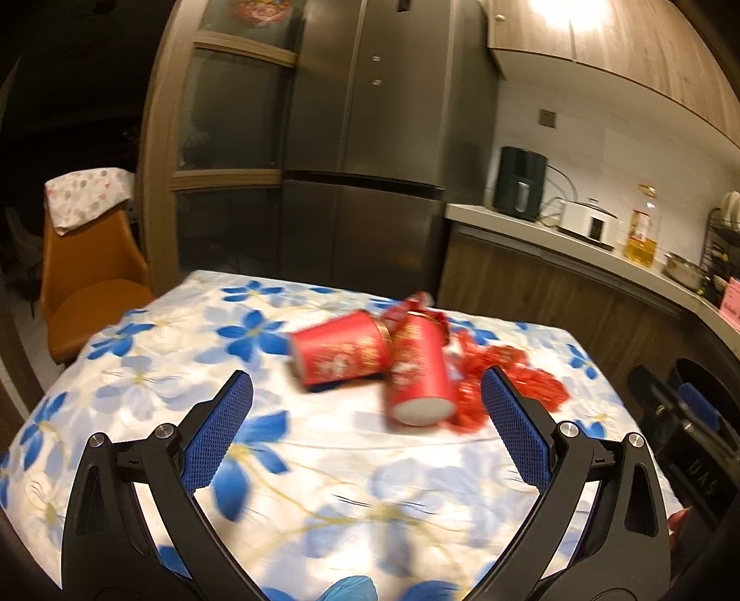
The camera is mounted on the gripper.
- In this picture, how far from the camera is the spot at (139,203)? Give it in centimetres. Number only.
= 73.5
- Estimate the true distance between the spot at (453,93) and the spot at (506,452). Give it in centimetres. Number only.
= 88.9
- Please tell me the depth of the spot at (506,452) as seen from the camera. Give it in centimetres. Number only.
= 20.1
- Q: distance between the spot at (252,230) and the spot at (292,182)? Give it in centimetres. Number only.
= 29.4
- Estimate depth: the spot at (292,182). Give it in centimetres. Number only.
= 109.4
- Report the point-to-point distance between the spot at (139,203) and the spot at (287,303). Give it in centimetres. Number only.
= 85.1
- Am I right that the spot at (252,230) is closer to the camera than the spot at (453,93), or not? Write 1 for yes and 0 for no.
= 0
- i need the depth for the spot at (287,303)
Give it in centimetres. Number only.
= 41.4
